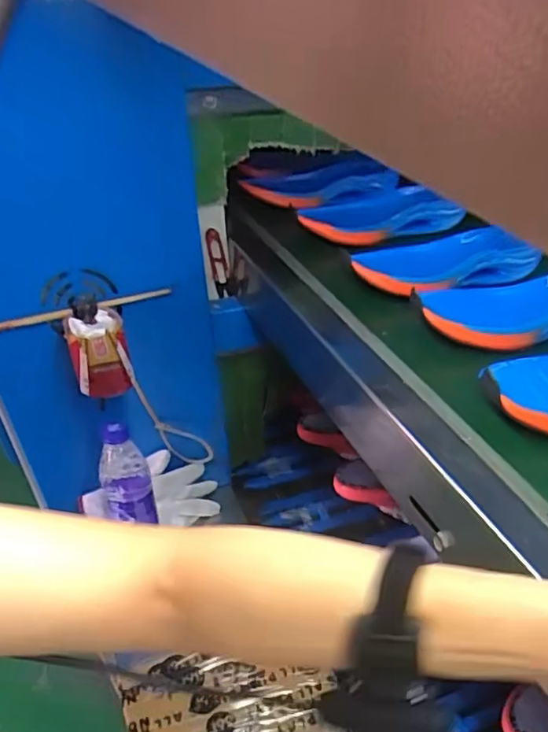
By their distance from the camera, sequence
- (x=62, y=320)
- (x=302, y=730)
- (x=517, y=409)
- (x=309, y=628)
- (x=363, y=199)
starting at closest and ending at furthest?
(x=309, y=628) → (x=517, y=409) → (x=302, y=730) → (x=62, y=320) → (x=363, y=199)

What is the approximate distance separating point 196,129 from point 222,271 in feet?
0.548

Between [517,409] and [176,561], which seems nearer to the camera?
[176,561]

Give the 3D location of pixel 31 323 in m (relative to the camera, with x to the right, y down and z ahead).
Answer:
(-0.280, -0.037, 0.759)

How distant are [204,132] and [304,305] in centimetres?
22.6

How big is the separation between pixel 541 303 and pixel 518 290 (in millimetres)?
28

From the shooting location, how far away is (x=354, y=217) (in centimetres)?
82.9

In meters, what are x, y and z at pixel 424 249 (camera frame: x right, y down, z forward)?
(0.176, -0.124, 0.719)

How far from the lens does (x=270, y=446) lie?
1.053 m

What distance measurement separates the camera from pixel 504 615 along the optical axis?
0.804ft

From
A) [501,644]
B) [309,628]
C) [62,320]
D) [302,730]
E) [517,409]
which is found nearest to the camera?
[501,644]

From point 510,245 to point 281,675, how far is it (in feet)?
1.854

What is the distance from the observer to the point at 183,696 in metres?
0.656

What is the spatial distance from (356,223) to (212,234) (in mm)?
183

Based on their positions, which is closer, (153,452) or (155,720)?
(155,720)

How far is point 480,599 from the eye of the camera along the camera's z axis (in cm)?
25.4

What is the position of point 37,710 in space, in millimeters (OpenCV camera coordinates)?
(-541, 786, 1278)

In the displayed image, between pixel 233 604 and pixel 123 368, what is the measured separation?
495 mm

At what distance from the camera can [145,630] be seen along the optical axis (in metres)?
0.300

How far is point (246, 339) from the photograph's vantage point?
86.4cm

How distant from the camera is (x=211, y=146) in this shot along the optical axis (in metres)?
0.768

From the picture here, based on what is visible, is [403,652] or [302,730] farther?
[302,730]

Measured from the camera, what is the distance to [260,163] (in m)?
0.964
